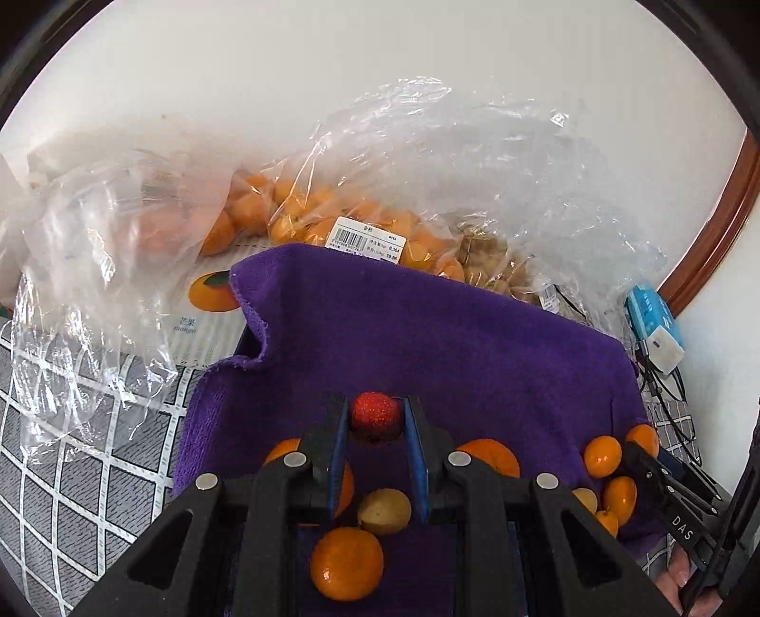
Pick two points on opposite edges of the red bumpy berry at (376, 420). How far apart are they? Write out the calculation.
Real size ~ 2.0 cm
Edges: (376, 392), (376, 442)
Size in the image = 442 - 392 = 50 px
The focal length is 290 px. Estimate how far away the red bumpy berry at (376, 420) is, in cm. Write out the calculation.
Distance = focal length * real size / size in the image = 290 * 2.0 / 50 = 11.6 cm
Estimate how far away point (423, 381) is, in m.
0.179
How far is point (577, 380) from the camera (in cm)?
21.7
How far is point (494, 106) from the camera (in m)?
0.148
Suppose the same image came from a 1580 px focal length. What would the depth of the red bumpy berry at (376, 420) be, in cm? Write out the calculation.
Distance = focal length * real size / size in the image = 1580 * 2.0 / 50 = 63.2 cm
